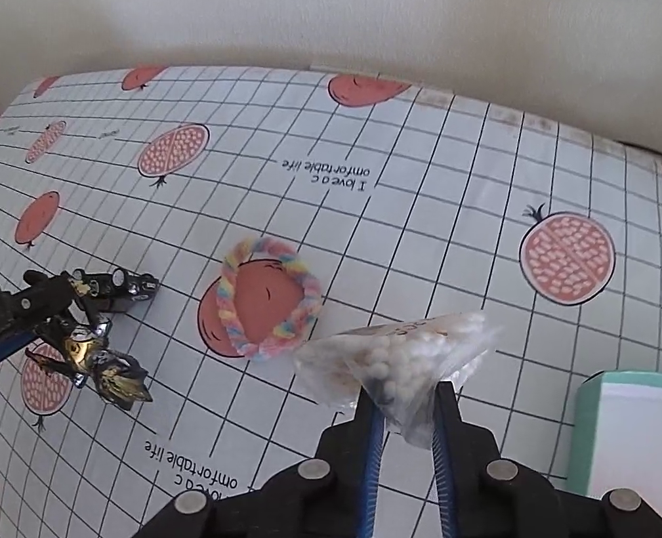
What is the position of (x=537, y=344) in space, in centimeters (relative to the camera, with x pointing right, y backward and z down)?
(11.3, -19.9, 4.2)

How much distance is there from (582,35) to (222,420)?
15.54 inches

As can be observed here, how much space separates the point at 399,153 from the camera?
279 mm

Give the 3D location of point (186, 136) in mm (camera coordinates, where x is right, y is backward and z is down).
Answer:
(-133, -334, -118)

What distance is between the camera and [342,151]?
289 millimetres

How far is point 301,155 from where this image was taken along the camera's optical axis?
29.5cm

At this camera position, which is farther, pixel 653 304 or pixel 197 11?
pixel 197 11

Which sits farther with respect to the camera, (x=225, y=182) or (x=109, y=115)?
(x=109, y=115)

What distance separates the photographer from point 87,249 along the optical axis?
0.30 meters

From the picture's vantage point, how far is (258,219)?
27.3cm

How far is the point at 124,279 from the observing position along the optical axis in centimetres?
23.1

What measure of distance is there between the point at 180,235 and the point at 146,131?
15.3cm

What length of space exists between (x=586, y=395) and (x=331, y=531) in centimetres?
16.6

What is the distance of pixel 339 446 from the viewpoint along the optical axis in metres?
0.09

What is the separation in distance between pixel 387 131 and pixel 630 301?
210 mm

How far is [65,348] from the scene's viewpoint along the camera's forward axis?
0.18 m

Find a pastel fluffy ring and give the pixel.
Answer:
(227, 310)

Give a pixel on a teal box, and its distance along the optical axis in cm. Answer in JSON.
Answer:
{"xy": [585, 414], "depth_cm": 16.0}

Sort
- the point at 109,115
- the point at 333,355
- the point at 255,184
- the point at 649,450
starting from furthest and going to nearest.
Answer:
the point at 109,115
the point at 255,184
the point at 649,450
the point at 333,355
